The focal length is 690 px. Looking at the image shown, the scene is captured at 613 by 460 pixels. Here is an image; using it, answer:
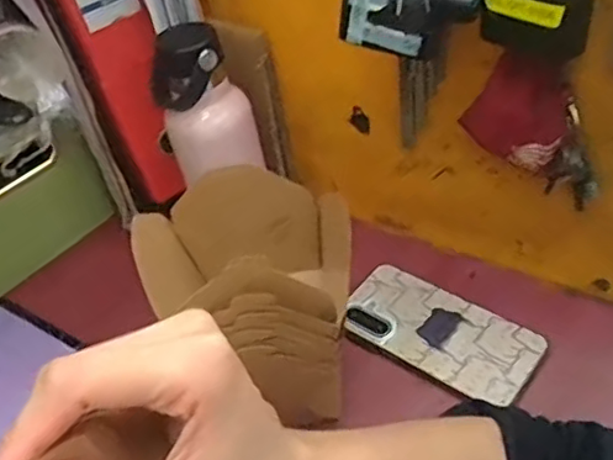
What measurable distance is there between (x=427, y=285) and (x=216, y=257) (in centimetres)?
18.2

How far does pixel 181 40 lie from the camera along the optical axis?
0.528 meters

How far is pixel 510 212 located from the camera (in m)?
0.549

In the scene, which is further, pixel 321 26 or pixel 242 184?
pixel 321 26

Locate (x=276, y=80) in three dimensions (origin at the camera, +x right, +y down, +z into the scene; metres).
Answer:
(-0.026, -0.134, 0.620)

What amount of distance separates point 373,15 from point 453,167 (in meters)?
0.161

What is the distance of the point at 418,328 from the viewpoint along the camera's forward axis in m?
0.550

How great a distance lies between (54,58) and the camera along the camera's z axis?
564mm

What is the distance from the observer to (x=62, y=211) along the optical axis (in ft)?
2.193

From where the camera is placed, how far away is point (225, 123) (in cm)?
57.3

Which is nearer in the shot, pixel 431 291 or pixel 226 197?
pixel 226 197

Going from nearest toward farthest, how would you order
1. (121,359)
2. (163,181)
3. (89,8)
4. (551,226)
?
(121,359)
(551,226)
(89,8)
(163,181)

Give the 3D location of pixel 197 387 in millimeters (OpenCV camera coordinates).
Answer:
(-32, 47, 210)

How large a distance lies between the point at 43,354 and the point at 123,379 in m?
0.435

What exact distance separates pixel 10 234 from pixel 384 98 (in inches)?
14.05

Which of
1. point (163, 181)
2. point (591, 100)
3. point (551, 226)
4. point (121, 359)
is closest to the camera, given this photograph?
point (121, 359)

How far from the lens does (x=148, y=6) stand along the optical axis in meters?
0.590

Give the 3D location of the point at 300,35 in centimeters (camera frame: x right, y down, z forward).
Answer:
(-0.5, -16.4, 58.0)

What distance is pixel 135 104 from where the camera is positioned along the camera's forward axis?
63.3cm

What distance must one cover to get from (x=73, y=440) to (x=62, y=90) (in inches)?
15.33

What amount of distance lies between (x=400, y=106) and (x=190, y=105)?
0.168 m

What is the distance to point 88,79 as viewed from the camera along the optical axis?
2.018 ft
